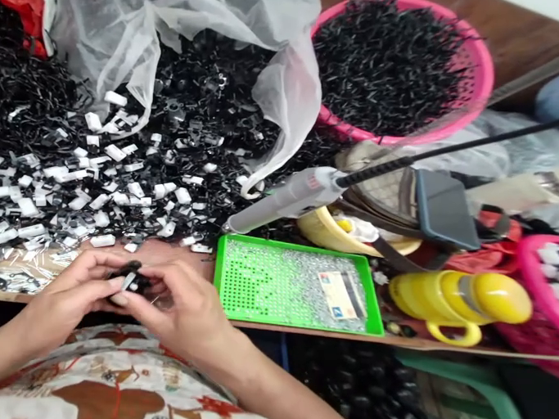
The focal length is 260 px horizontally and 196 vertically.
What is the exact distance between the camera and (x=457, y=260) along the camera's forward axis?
57.2cm

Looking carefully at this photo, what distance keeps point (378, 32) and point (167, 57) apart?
35.2 centimetres

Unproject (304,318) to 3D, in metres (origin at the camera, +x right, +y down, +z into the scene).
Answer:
(0.031, 0.211, 0.421)

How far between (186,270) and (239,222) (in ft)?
0.401

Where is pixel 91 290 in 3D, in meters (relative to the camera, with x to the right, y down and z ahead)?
(-0.152, 0.094, 0.179)

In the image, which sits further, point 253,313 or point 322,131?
point 322,131

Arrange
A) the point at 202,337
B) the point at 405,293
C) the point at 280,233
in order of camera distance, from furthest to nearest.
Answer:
1. the point at 405,293
2. the point at 280,233
3. the point at 202,337

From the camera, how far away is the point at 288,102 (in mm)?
417

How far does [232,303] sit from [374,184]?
31.4 centimetres

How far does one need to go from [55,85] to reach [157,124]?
0.535 ft

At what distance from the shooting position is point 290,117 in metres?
0.419

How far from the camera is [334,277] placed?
475mm

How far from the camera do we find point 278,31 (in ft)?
1.303

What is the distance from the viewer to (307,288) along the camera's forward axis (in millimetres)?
444

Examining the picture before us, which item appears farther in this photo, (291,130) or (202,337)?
(291,130)

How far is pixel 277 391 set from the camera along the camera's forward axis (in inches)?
9.83

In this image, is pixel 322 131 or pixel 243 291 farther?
pixel 322 131

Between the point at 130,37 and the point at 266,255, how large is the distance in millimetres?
470

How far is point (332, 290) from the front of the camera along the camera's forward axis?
463mm

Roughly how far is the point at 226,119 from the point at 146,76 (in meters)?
0.159

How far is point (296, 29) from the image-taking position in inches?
16.21

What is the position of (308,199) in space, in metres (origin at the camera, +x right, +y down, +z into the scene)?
(0.021, -0.012, 0.250)

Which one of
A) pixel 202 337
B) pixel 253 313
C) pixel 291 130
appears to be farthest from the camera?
pixel 291 130
